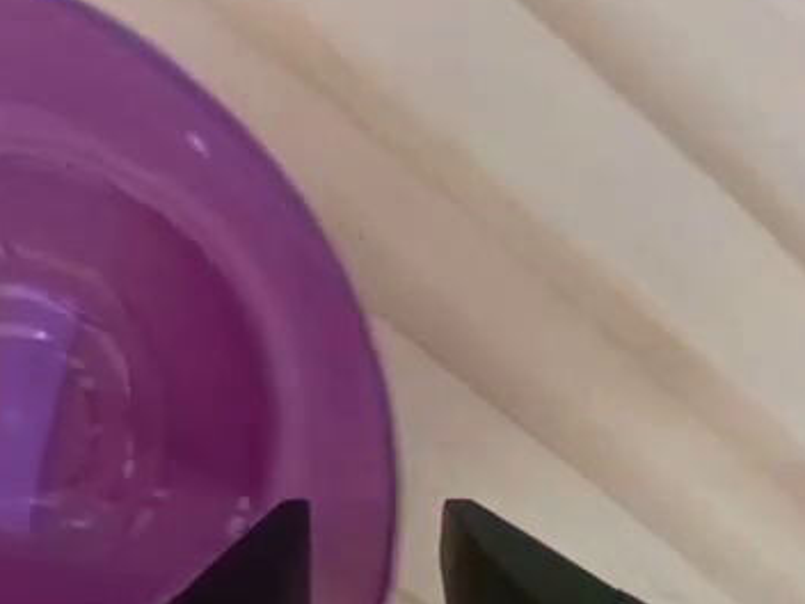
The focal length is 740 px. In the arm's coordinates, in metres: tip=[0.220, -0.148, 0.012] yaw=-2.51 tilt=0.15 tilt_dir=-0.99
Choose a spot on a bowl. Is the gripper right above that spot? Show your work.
Bowl: pixel (3, 396)
Going straight down, the gripper lands at: (374, 479)
Error right in the picture ≈ -0.063 m
Error up in the picture ≈ 0.015 m
Picture right, in the arm's axes = (cos(yaw), sin(yaw)) = (cos(-2.51), sin(-2.51)) = (-0.807, -0.590)
Picture up, in the arm's axes = (-sin(yaw), cos(yaw)) = (0.590, -0.807)
Move = error right × picture right + error up × picture up = -0.063 × (-0.807, -0.590) + 0.015 × (0.590, -0.807) = (0.060, 0.025) m
Target = tip + move = (0.220, -0.148) + (0.060, 0.025) = (0.280, -0.123) m
Distance to move = √(0.060² + 0.025²) = 0.065 m
Lined up (within 0.02 m)? 0.065 ≥ 0.02, so no
